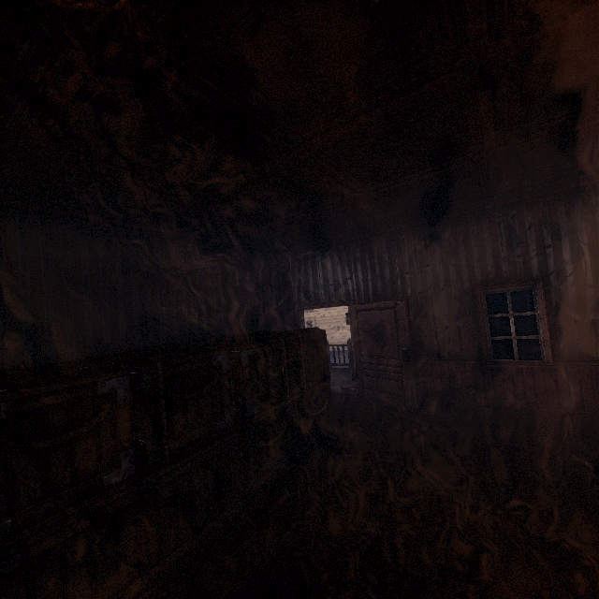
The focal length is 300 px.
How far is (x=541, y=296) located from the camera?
527 cm

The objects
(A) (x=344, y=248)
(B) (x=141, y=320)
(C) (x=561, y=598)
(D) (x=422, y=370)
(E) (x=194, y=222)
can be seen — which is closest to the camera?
(C) (x=561, y=598)

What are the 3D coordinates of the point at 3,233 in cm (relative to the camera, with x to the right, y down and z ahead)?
(-360, -80, 364)

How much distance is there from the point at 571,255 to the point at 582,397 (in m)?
2.40

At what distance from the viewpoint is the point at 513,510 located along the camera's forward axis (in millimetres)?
2920

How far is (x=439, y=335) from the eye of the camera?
629cm

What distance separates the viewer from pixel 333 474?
152 inches

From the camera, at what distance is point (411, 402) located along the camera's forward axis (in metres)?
6.05

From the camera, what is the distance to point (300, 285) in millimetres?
8266

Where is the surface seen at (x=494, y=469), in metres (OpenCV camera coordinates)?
(2.37, 2.06, 3.64)

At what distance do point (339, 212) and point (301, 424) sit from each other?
3.81 metres

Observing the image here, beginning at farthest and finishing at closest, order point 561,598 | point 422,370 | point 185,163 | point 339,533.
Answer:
1. point 422,370
2. point 185,163
3. point 339,533
4. point 561,598

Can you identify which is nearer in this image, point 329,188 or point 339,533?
point 339,533

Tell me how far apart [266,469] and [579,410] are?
531 cm

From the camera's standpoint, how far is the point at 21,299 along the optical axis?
371 centimetres

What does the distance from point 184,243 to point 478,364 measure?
616 cm

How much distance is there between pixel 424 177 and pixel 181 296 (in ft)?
14.9

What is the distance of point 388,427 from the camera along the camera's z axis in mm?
5195

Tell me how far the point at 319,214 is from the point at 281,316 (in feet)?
10.5

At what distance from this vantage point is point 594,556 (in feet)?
7.68

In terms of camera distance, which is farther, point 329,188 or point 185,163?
point 329,188

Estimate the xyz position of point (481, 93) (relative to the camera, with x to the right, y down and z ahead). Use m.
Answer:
(1.66, -1.88, 2.73)

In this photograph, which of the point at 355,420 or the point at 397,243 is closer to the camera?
the point at 355,420
